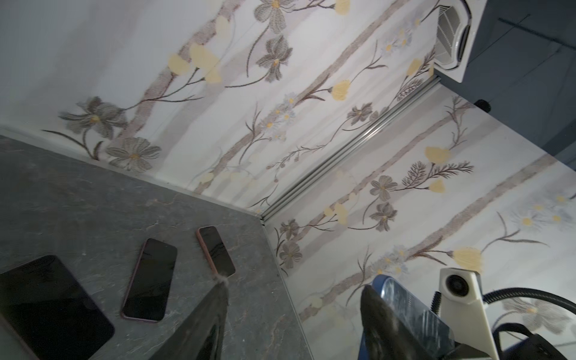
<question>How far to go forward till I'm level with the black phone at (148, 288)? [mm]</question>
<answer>188 millimetres.</answer>
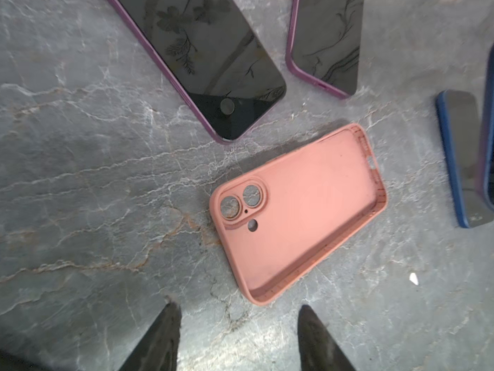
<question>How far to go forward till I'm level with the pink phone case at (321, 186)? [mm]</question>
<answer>101 millimetres.</answer>
